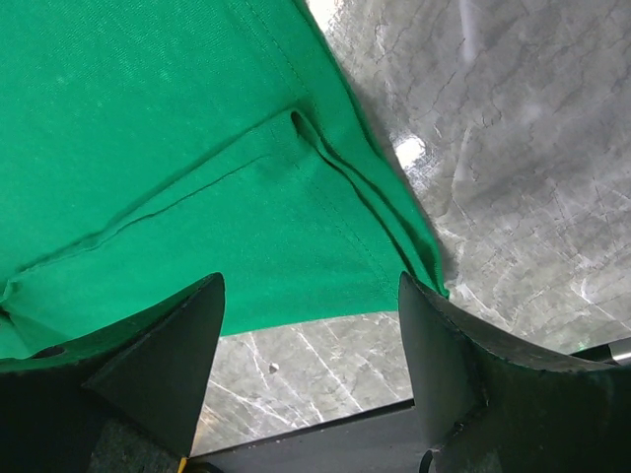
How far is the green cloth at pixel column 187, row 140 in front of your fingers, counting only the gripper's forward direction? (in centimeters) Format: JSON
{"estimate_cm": 6.3}

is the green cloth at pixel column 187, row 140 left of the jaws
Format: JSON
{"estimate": true}

